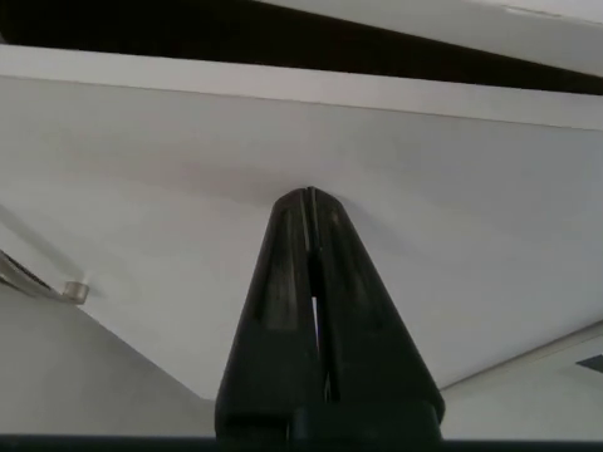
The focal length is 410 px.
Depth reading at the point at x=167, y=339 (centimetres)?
34.2
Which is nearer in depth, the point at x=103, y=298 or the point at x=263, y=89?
point at x=263, y=89
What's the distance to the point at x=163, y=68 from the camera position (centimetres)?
13.0
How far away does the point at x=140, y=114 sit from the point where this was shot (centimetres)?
14.2
